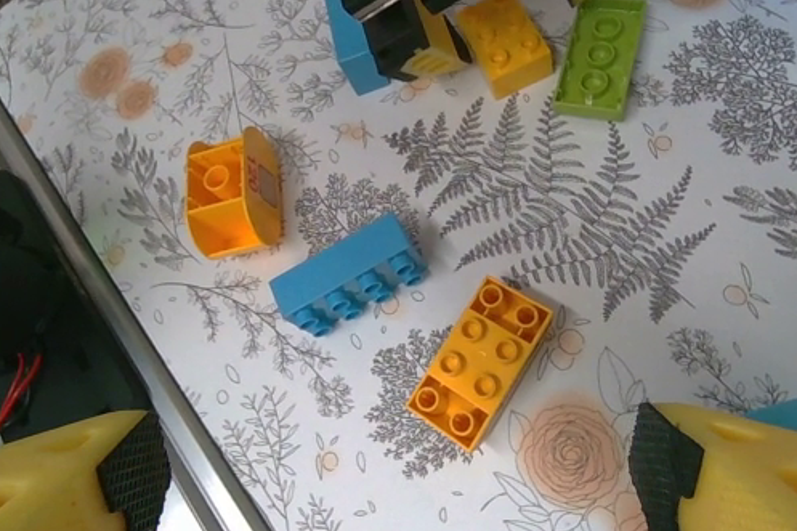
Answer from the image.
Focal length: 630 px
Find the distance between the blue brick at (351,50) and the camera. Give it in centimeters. I'd estimate 31.6 centimeters.
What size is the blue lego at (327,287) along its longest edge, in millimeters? around 62 millimeters
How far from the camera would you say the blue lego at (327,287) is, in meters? It's roughly 0.267 meters from the lens.
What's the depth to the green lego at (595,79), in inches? Roughly 11.6 inches from the viewpoint.
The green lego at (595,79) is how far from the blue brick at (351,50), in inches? 4.7 inches
